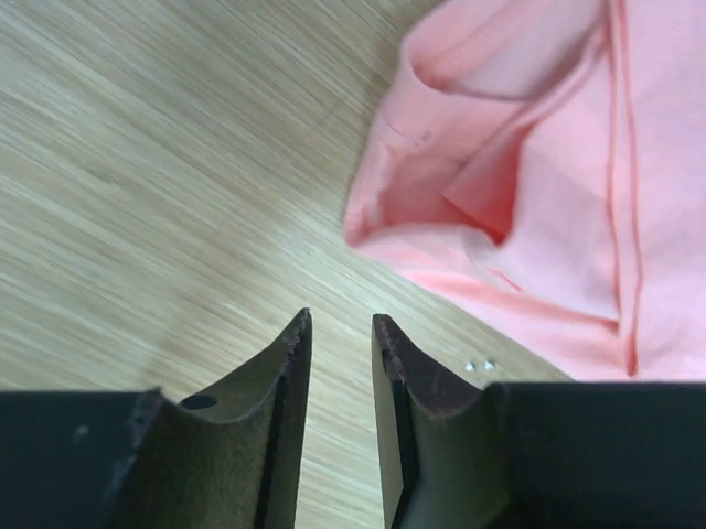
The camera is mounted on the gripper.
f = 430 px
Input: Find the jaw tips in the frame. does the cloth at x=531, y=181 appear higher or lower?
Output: higher
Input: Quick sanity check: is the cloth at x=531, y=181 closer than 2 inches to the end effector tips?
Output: no
